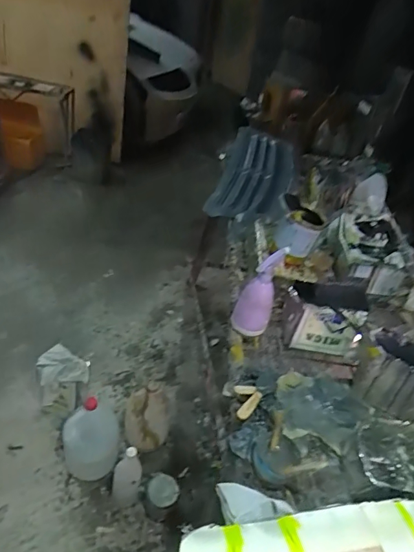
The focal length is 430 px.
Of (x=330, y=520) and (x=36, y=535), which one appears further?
(x=36, y=535)

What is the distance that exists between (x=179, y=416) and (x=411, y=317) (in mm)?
932

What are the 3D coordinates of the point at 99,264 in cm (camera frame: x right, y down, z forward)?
(-54.3, -5.7, 216.0)

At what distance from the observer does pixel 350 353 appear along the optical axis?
3.135ft

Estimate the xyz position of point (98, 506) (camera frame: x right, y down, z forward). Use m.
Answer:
(-0.339, 0.717, 1.333)

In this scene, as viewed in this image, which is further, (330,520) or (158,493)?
(158,493)

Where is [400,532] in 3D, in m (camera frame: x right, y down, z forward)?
(0.234, 0.311, 0.518)

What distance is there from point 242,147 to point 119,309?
0.925 meters

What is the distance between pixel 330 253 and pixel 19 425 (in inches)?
46.89

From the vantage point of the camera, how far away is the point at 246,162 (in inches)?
67.69

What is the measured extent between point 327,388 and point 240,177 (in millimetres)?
924

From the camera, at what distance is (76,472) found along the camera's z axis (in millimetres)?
1402

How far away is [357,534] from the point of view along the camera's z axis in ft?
1.677

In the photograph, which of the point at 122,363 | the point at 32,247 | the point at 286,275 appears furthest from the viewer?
the point at 32,247

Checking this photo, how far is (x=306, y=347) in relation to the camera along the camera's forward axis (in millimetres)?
978

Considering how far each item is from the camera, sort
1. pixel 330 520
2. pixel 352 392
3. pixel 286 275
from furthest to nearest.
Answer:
pixel 286 275 → pixel 352 392 → pixel 330 520

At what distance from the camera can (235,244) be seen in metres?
1.265

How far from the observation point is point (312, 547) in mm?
493

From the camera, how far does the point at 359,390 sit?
89.9 cm

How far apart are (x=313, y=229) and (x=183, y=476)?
3.084ft

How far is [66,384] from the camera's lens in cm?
139.7

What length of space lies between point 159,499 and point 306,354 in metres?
0.670

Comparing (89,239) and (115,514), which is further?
(89,239)
